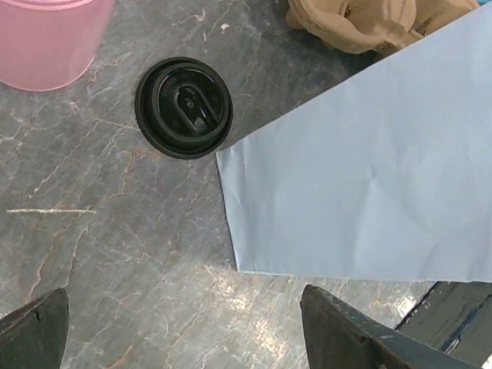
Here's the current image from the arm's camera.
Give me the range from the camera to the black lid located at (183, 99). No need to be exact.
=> Maybe 39 cm.
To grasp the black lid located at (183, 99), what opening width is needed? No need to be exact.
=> About 9 cm, judging by the image.
